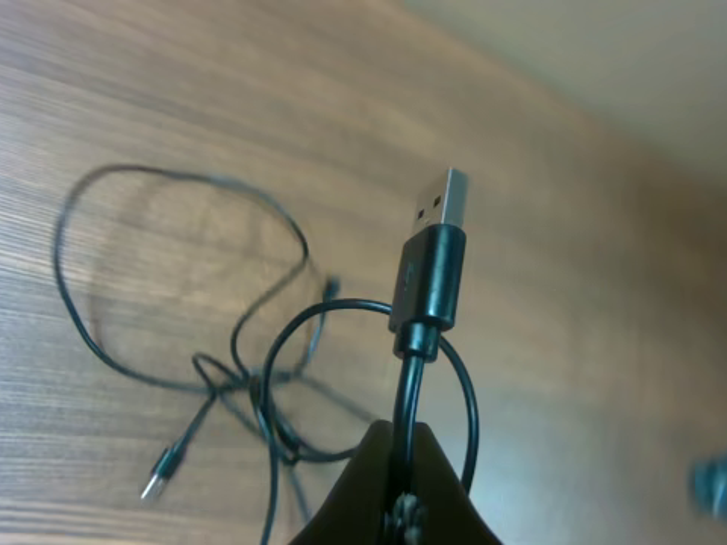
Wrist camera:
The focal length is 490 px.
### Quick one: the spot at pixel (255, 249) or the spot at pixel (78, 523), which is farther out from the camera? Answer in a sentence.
In terms of distance to the camera, between the spot at pixel (78, 523) and the spot at pixel (255, 249) the larger belongs to the spot at pixel (255, 249).

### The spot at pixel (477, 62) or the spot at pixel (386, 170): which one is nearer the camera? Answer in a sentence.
Of the spot at pixel (477, 62) and the spot at pixel (386, 170), the camera is closer to the spot at pixel (386, 170).

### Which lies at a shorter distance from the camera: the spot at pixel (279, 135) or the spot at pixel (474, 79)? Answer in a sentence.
Comparing the spot at pixel (279, 135) and the spot at pixel (474, 79), the smaller distance from the camera belongs to the spot at pixel (279, 135).

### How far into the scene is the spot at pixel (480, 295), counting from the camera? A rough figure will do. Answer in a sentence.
The spot at pixel (480, 295) lies at roughly 18 inches from the camera.

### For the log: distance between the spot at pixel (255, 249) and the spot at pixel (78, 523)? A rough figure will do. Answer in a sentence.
The estimated distance from the spot at pixel (78, 523) to the spot at pixel (255, 249) is 8 inches.

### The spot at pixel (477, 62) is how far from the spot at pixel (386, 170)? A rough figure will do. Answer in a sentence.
As the crow flies, the spot at pixel (386, 170) to the spot at pixel (477, 62) is 8 inches.

